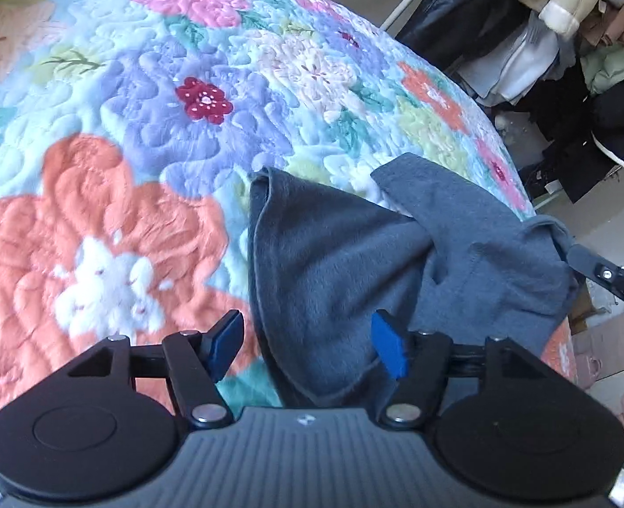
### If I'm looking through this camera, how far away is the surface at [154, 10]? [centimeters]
roughly 23.1 centimeters

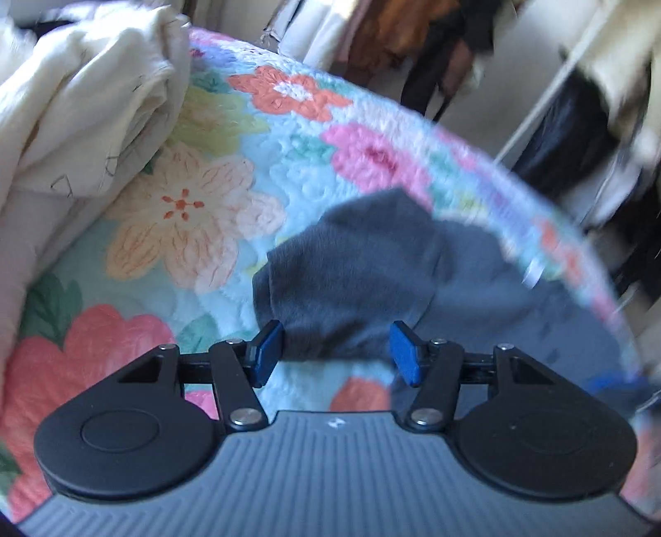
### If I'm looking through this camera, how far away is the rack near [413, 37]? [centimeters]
roughly 64.0 centimeters

